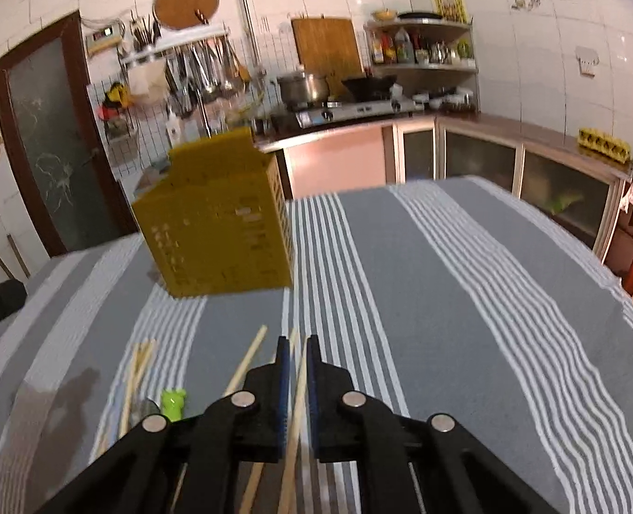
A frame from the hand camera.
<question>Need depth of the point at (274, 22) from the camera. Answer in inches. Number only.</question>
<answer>49.9</answer>
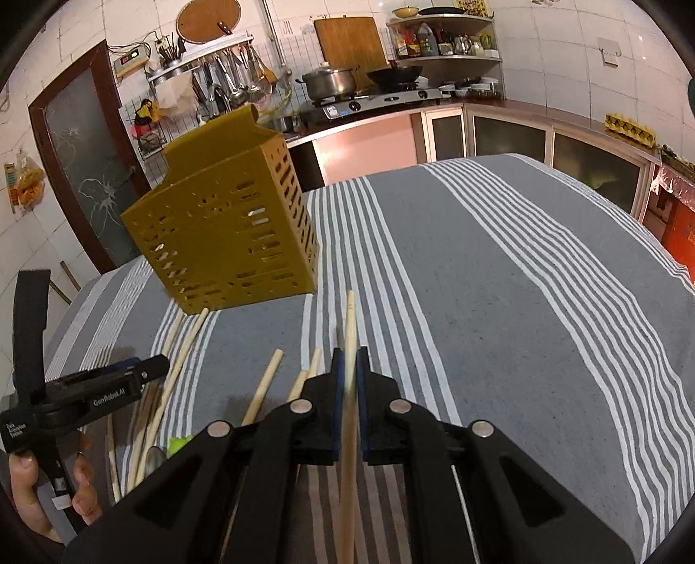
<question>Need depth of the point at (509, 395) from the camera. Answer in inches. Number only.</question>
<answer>4.8</answer>
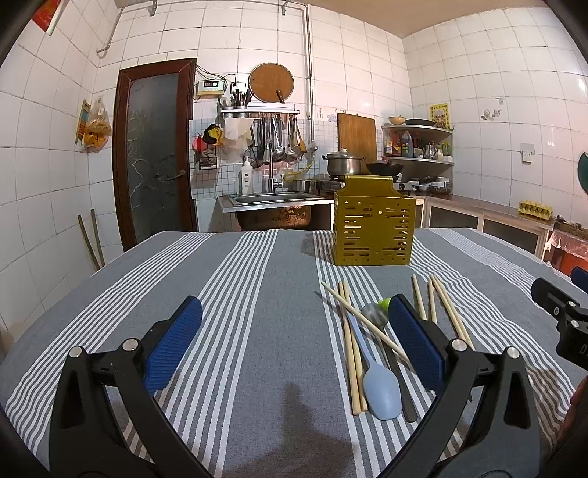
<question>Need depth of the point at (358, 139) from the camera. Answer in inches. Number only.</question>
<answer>74.1</answer>
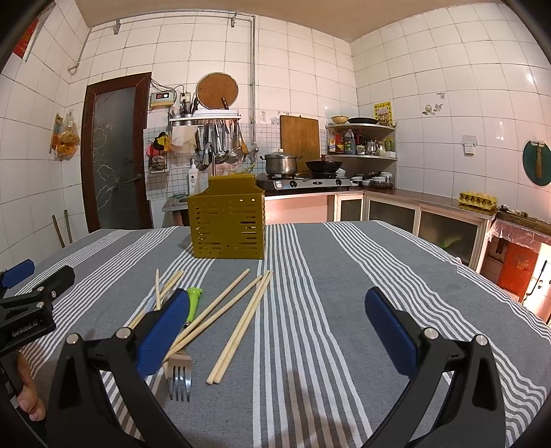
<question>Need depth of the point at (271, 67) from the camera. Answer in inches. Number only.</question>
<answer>64.8</answer>
